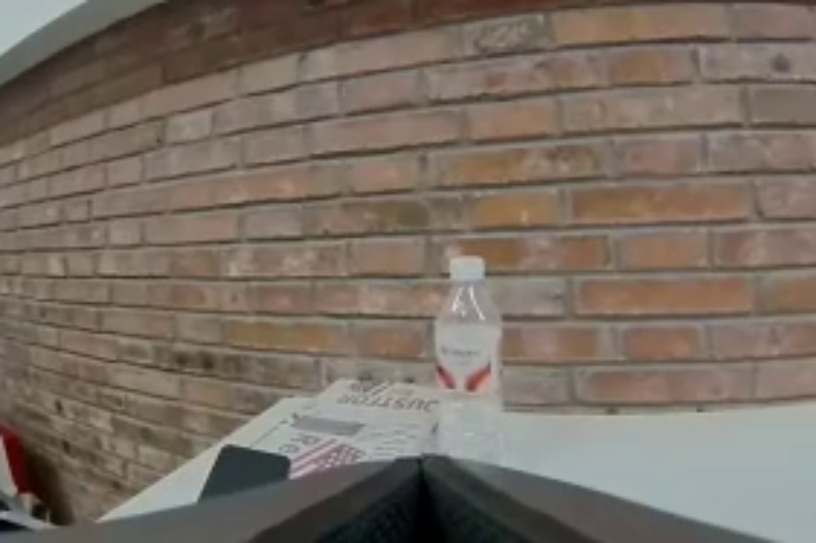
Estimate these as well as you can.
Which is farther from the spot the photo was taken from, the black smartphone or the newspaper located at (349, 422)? newspaper
